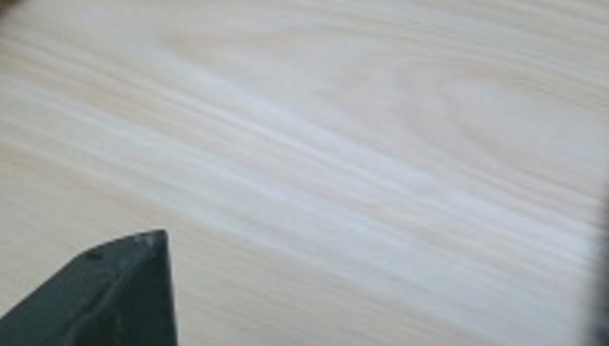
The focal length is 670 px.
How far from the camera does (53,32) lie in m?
0.230

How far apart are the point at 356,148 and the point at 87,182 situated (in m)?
0.076

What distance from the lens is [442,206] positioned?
6.93 inches

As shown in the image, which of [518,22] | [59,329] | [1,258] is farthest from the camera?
[518,22]

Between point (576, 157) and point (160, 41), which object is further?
point (160, 41)

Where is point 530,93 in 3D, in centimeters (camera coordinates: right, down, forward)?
(6.7, -2.4, 19.2)

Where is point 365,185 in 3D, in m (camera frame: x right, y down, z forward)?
(0.017, 0.004, 0.183)

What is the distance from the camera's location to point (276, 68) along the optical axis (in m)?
0.210

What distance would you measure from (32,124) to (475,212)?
0.438 ft

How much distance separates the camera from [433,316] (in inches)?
6.28

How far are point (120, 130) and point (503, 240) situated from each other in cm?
11.5

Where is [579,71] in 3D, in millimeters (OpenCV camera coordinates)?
(83, -31, 194)

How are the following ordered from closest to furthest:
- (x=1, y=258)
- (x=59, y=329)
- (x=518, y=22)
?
(x=59, y=329) < (x=1, y=258) < (x=518, y=22)

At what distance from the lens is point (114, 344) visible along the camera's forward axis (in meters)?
0.080

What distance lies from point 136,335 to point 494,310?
0.100 metres

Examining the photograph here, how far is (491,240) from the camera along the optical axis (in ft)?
0.552

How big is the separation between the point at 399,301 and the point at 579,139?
7.1 cm

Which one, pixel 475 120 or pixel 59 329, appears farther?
pixel 475 120

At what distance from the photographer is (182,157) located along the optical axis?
0.643 feet

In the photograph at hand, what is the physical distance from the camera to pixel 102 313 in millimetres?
77

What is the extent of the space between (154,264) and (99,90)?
13.5cm

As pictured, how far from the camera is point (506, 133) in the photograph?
0.186 meters
